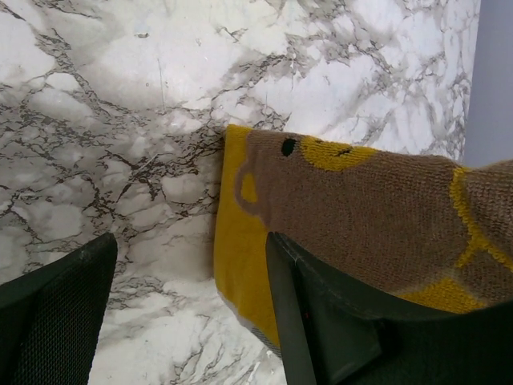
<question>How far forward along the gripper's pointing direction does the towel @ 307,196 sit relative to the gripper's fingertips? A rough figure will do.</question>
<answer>Approx. 4 cm.</answer>
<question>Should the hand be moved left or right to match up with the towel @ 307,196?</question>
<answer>Right.</answer>
